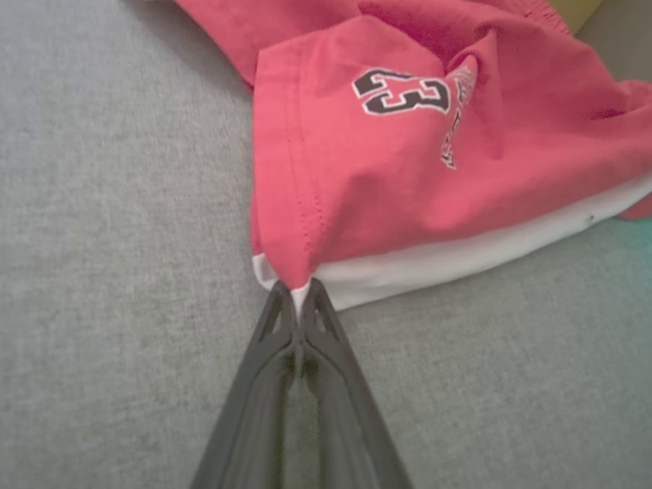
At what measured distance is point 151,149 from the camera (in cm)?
12.1

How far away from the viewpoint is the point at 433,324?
125mm

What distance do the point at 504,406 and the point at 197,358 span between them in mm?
103

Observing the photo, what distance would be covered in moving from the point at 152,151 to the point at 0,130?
1.92 inches

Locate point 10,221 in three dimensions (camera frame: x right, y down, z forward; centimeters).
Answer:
(-9.0, -0.7, 9.0)

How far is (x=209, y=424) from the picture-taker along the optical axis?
0.083 meters

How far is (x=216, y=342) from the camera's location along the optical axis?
94 mm

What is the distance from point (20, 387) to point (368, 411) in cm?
8.0

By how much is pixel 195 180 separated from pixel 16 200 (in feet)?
0.175

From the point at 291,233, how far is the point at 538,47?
0.178 metres

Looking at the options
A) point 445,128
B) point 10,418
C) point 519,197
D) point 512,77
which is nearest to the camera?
point 10,418

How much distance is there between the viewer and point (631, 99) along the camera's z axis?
21.3cm

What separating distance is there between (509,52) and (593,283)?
0.123m

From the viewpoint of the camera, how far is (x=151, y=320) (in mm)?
90

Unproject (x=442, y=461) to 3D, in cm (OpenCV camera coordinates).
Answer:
(3.5, 6.5, 10.2)

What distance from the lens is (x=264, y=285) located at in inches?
4.11

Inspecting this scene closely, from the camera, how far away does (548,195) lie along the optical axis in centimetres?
15.5

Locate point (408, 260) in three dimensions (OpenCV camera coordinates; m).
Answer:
(0.029, 0.006, 0.125)

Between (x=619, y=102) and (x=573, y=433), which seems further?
(x=619, y=102)

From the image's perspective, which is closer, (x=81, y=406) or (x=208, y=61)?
(x=81, y=406)

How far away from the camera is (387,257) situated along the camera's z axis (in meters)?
0.121

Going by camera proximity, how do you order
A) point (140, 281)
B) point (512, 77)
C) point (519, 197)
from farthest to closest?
point (512, 77)
point (519, 197)
point (140, 281)

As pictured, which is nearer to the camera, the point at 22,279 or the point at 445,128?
the point at 22,279
